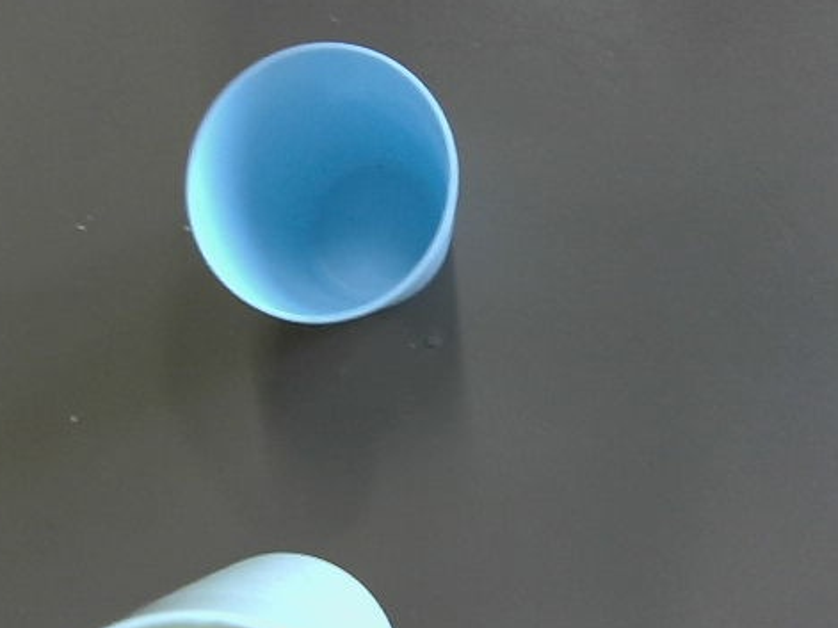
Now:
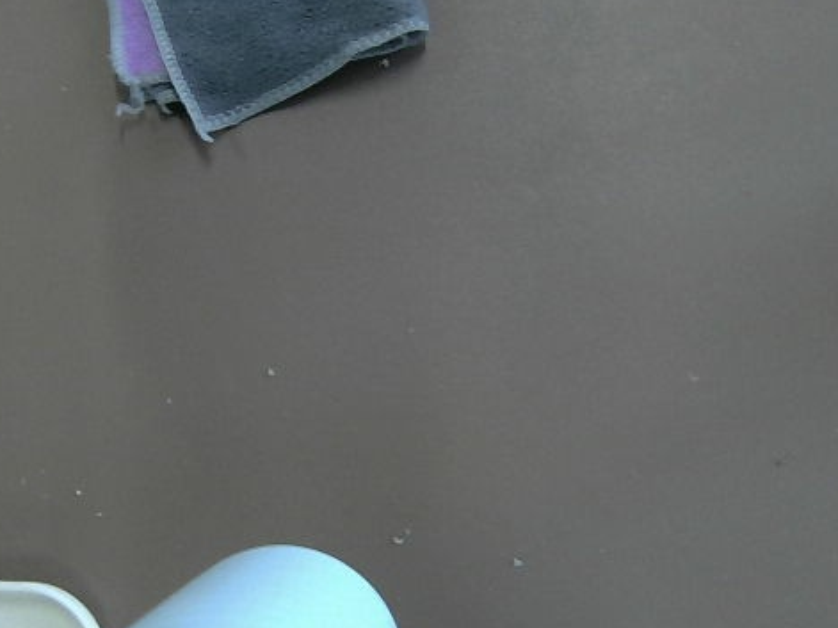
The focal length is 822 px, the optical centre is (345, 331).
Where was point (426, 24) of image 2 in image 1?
out of view
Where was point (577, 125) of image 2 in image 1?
out of view
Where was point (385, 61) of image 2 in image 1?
out of view
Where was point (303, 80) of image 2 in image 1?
out of view
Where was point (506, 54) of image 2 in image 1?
out of view
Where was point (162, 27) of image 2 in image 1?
out of view
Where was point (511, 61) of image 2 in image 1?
out of view
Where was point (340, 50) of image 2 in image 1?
out of view
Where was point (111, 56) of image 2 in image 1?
out of view
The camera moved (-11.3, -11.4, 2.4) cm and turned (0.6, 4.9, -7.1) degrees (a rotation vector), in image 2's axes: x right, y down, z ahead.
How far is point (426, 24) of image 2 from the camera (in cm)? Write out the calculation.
Same point in image 1: out of view, so can't triangulate
Depth by eye: about 32.9 cm
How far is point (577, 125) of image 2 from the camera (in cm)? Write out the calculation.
Same point in image 1: out of view, so can't triangulate
Depth by eye: about 32.6 cm
